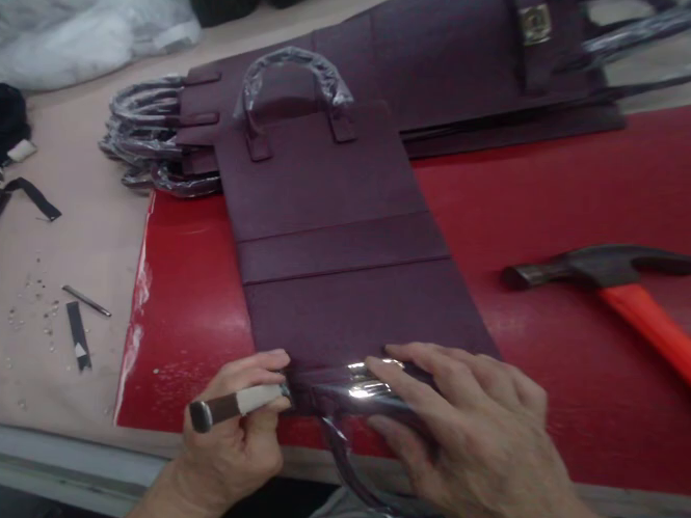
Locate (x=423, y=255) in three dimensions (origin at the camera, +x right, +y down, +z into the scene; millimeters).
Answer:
(63, -3, 347)

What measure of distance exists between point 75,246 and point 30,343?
0.18 metres

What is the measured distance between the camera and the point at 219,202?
37.3 cm

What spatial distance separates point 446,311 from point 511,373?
7.1 centimetres

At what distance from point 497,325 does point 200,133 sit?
0.37 m

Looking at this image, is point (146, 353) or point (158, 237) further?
point (158, 237)

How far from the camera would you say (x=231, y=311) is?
0.32m

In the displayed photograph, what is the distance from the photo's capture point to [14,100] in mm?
450

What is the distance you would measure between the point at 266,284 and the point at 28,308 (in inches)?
13.42

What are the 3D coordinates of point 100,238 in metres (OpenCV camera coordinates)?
(-0.328, -0.041, 0.377)

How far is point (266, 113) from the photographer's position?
1.250 feet

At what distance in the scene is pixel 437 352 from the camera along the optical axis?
282 millimetres

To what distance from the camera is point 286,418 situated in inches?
10.94

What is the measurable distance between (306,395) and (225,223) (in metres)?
0.24

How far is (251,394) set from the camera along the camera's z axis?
0.21 meters

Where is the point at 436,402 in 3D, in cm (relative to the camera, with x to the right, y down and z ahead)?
(5.3, 12.3, 25.1)

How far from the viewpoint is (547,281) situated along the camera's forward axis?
0.33 meters

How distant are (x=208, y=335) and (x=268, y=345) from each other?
61 millimetres

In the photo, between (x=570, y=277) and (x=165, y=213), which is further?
(x=165, y=213)

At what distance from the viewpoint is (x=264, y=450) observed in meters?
0.22

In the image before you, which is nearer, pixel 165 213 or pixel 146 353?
pixel 146 353
